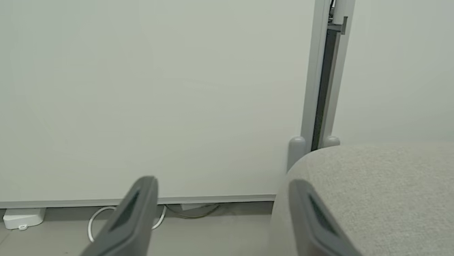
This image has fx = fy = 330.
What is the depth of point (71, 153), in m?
0.781
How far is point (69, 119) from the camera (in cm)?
73.6
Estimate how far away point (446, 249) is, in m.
0.283
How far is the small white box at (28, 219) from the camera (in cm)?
81.7
